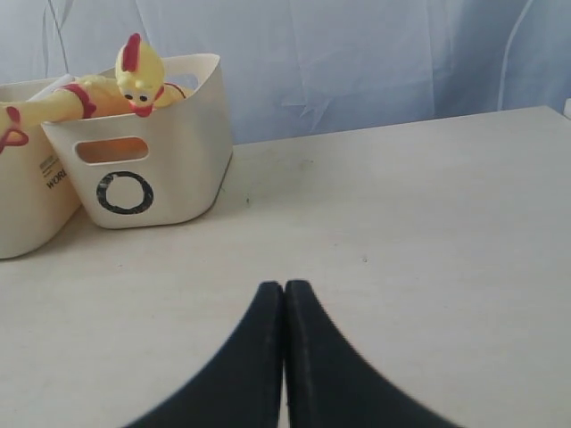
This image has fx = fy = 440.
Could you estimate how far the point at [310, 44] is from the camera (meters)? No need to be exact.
roughly 0.74 m
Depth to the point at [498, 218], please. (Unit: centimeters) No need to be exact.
roughly 45 cm
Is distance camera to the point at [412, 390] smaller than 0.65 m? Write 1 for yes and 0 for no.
1
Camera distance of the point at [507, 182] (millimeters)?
roughly 506 mm
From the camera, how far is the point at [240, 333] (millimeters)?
roughly 89 mm
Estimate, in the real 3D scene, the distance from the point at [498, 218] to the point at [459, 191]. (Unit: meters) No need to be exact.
roughly 0.06 m
